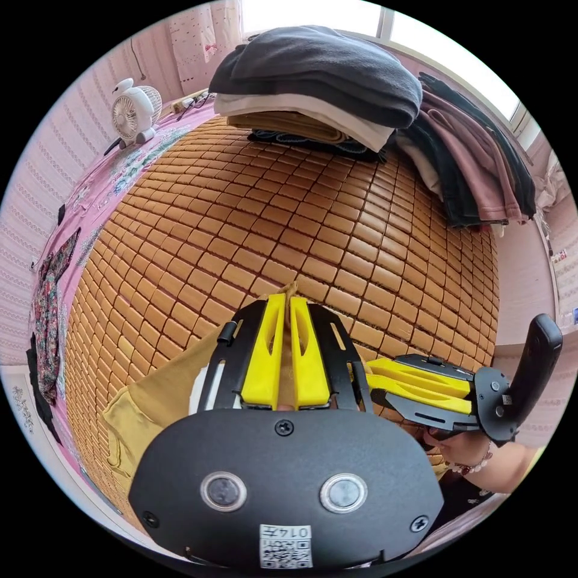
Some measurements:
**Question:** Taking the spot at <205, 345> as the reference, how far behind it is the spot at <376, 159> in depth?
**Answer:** 7.3 cm

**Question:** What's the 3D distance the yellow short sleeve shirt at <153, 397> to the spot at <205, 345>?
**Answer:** 11.2 cm

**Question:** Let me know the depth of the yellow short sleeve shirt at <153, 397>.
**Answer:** 14.6 cm

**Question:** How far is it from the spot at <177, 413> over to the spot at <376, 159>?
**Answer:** 50.8 cm

